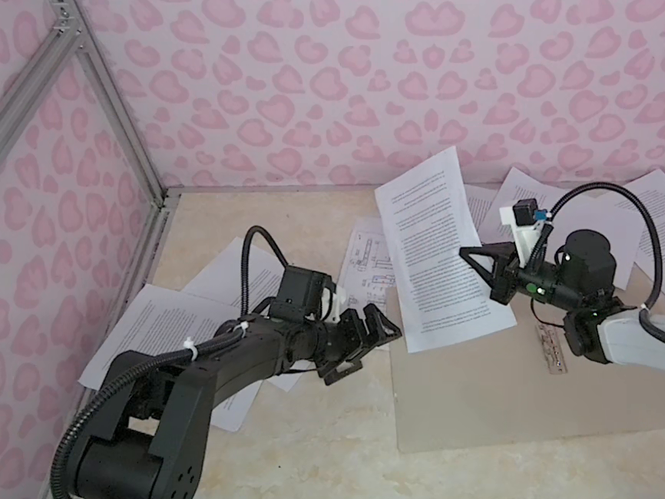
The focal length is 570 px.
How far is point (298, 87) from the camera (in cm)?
108.3
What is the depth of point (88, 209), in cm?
103.2
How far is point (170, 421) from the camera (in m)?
0.478
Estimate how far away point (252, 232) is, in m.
0.815
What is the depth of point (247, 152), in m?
1.200
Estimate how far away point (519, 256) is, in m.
0.809
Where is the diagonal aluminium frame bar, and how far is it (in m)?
(39, 64), 0.860 m
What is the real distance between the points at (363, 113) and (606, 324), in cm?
63.8
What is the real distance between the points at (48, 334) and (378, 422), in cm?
54.5
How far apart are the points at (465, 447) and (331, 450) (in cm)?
20.6
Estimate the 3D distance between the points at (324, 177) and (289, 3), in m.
0.392
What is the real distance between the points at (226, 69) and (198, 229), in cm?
33.3
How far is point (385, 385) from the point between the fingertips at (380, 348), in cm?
6.9
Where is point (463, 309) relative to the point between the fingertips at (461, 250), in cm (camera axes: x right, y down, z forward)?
0.5, 9.3, 1.6
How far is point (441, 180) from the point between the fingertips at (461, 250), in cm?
11.5
